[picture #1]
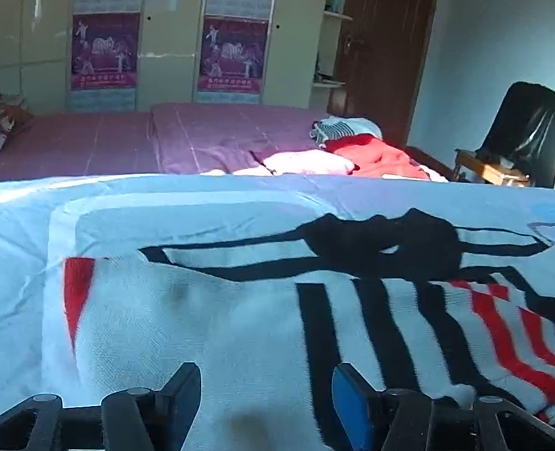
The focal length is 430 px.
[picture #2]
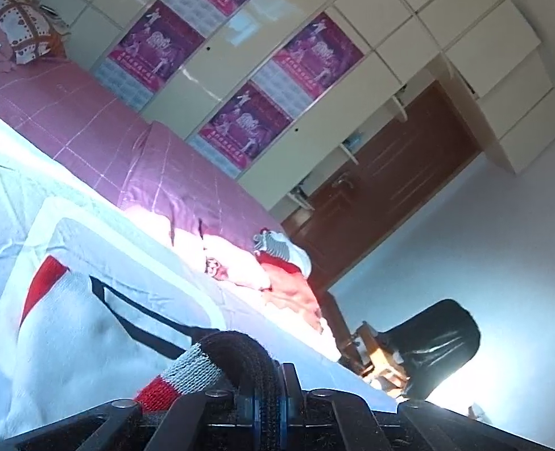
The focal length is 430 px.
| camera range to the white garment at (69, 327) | 0.277 m |
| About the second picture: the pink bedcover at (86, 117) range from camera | 1.464 m |
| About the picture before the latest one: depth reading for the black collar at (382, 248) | 0.333 m |
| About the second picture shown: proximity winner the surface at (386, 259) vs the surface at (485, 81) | the surface at (485, 81) |
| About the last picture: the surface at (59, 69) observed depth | 1.590 m |
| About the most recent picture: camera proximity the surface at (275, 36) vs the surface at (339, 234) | the surface at (275, 36) |
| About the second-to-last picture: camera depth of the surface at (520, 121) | 2.428 m |
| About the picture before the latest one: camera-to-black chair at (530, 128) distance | 2.370 m |
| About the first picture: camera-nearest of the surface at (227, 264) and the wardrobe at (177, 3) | the surface at (227, 264) |
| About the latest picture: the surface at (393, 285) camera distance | 3.539 m |
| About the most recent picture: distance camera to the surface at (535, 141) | 3.077 m |
